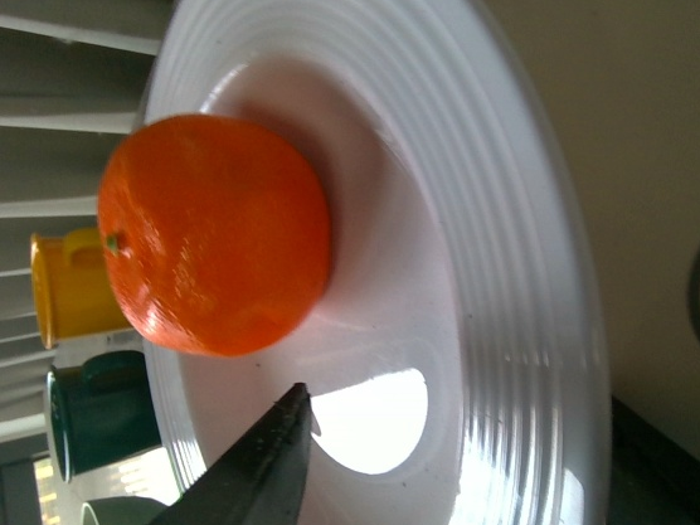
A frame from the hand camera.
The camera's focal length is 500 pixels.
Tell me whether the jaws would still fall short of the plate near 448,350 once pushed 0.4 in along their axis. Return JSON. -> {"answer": true}
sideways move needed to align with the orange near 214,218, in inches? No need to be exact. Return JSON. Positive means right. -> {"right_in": -2}
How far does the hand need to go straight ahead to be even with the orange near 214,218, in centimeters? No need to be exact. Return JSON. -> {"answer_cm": 4}
